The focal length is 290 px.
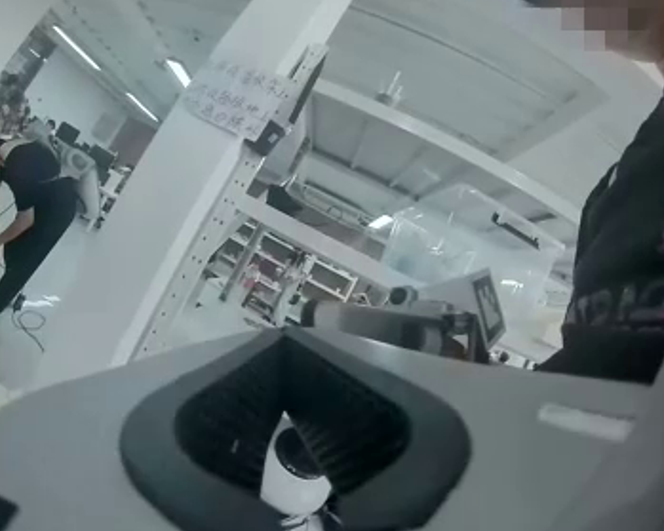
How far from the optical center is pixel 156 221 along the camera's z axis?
0.62m

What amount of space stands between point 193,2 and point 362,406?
2.99m

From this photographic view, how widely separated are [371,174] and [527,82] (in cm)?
126.9

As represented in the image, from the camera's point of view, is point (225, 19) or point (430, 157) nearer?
point (430, 157)

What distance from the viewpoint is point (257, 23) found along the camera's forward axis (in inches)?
25.12

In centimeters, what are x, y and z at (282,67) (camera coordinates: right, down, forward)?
(-12.3, -55.4, 67.7)

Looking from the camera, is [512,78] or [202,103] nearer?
[202,103]

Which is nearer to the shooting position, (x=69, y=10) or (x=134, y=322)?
(x=134, y=322)

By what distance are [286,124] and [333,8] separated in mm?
556

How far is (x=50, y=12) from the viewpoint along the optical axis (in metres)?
1.85

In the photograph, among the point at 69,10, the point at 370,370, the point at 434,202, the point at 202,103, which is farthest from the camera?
the point at 69,10

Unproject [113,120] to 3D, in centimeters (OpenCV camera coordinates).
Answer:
(-401.6, -253.6, 386.4)

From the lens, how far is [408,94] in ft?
6.70

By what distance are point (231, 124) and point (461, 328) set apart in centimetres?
66.9

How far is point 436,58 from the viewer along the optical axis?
1570 mm

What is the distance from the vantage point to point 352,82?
84.24 inches

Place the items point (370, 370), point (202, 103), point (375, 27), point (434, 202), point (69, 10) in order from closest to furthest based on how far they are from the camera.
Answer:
point (370, 370) < point (202, 103) < point (434, 202) < point (375, 27) < point (69, 10)

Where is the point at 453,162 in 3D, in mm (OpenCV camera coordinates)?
(404, -314, 883)

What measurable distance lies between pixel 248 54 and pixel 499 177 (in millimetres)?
831

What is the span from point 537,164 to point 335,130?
1.74 metres

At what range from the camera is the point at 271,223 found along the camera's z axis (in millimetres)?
741

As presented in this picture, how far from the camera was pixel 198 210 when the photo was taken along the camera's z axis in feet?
2.19

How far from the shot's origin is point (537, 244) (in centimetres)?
79.9
